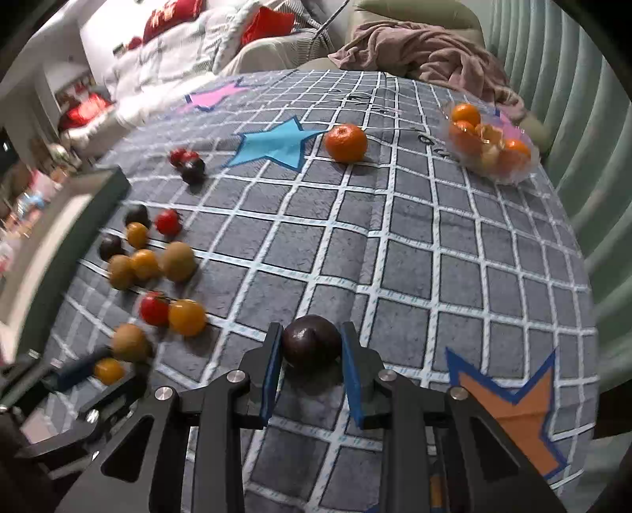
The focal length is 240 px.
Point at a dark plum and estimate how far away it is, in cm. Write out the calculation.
Location: (312, 345)
Opposite edges: (308, 314), (314, 370)
Size in pixels = √((314 − 308)² + (370 − 314)²) = 56 px
Physical size ≈ 2.7 cm
Distance = focal length × physical size / size in pixels = 240 × 2.7 / 56 = 11.6 cm
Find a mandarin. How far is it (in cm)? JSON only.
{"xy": [346, 142], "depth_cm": 18.5}
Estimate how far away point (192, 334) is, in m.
0.126
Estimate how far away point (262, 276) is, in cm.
15.0
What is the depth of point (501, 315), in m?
0.122
